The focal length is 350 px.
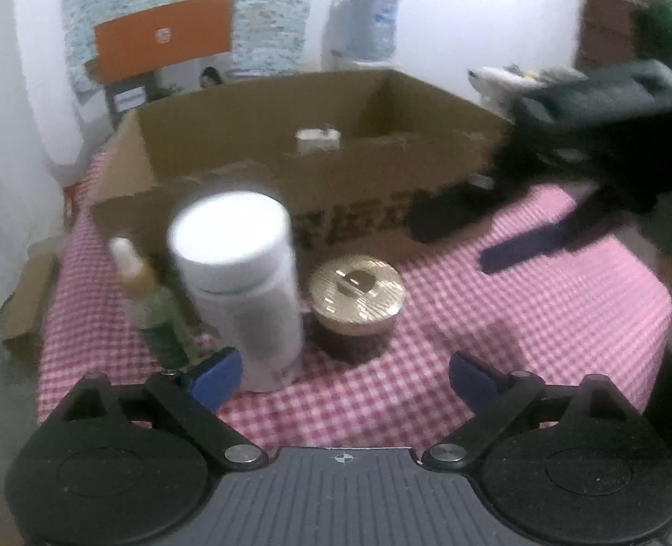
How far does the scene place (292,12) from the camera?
133.8 cm

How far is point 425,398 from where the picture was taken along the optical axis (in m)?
0.189

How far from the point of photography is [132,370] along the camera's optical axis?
197 mm

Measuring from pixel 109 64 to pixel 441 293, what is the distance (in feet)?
3.487

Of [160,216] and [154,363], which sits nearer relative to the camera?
[160,216]

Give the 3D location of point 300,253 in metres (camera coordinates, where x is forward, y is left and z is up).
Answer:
(0.219, 0.022, 0.012)

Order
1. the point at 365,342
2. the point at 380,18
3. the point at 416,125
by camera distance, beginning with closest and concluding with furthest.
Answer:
the point at 365,342 < the point at 416,125 < the point at 380,18

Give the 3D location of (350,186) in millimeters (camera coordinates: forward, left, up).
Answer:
(198, -8, 50)

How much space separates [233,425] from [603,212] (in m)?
0.222

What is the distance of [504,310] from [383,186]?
12.7 cm

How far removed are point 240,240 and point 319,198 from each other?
0.246ft

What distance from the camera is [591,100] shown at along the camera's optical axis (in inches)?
2.81

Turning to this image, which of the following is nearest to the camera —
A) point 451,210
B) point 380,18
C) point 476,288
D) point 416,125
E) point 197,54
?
point 451,210

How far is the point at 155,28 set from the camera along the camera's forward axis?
722 mm

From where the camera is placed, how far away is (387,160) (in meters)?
0.194

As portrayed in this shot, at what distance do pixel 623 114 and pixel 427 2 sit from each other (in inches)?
80.14

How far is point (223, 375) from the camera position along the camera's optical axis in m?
0.113

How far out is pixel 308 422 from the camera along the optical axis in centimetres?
18.0

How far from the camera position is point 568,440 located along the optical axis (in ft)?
0.182

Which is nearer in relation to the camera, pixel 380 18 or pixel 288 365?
pixel 288 365

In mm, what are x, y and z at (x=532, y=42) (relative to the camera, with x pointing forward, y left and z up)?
(1798, -1387, 1658)

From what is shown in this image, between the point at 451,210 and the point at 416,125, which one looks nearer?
the point at 451,210
